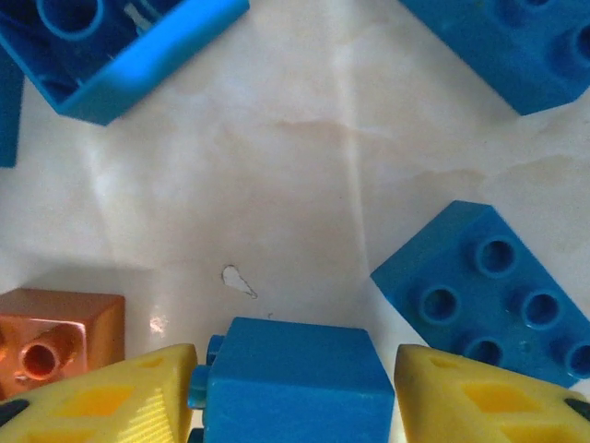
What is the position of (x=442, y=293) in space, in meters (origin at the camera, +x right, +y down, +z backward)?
(0.034, 0.016, -0.082)

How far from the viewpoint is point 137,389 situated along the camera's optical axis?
6.8 cm

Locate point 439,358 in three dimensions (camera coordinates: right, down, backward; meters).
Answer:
(0.032, 0.030, -0.081)

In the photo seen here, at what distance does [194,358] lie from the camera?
88 mm

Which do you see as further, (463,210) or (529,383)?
(463,210)

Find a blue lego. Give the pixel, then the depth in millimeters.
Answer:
[295, 360], 81 millimeters

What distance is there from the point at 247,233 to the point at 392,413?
56 millimetres

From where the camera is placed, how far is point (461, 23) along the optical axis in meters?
0.08

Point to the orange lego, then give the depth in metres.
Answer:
[55,341], 0.081 metres

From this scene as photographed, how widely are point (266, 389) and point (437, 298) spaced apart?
0.04 metres

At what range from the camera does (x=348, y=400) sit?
0.232 feet

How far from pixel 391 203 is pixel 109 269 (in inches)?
3.20

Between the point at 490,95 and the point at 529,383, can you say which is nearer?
the point at 529,383

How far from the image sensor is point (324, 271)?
102mm

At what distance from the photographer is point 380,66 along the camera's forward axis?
95 millimetres

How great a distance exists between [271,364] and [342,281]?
3.3cm

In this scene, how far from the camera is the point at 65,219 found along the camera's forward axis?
10.0 cm

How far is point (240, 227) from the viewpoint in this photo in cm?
10.0
